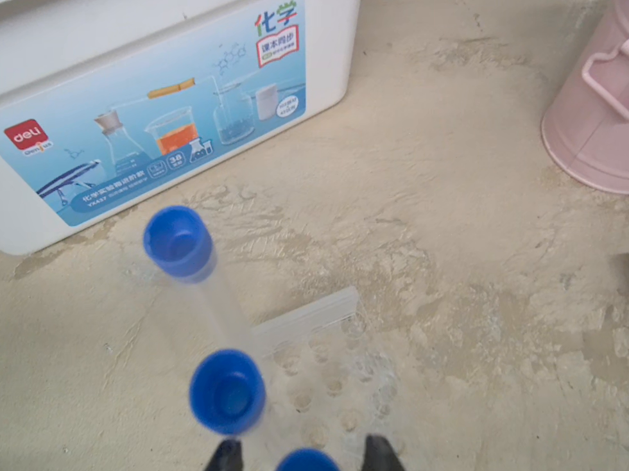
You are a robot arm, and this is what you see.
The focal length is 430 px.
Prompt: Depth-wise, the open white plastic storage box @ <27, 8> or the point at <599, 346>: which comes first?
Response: The open white plastic storage box @ <27, 8>.

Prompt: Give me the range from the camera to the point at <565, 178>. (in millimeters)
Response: 315mm.

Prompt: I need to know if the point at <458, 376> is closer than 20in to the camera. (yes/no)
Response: Yes.

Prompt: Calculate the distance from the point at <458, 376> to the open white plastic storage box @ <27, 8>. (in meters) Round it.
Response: 0.27m.

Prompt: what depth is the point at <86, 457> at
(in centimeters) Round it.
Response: 24cm.

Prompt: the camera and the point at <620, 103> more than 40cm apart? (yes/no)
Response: No.

